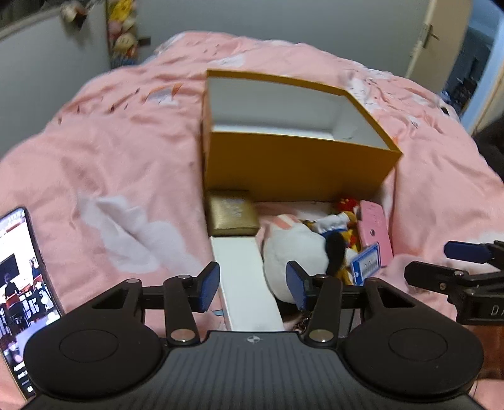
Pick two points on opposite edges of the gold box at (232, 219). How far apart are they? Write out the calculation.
True span ≈ 6.2 cm
Endpoints: (232, 191), (232, 236)
Apparent span = 236 - 191 = 45 px
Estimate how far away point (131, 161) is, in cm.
25.7
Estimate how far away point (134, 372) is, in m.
0.042
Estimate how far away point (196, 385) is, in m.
0.042
